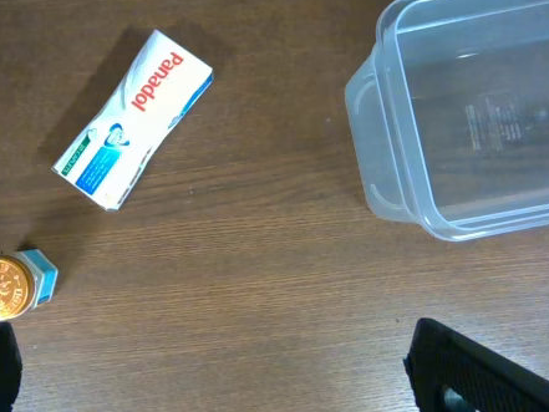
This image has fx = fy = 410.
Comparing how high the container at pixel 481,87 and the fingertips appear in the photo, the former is higher.
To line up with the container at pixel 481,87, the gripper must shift right.
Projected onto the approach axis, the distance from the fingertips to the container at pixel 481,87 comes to 0.25 meters.
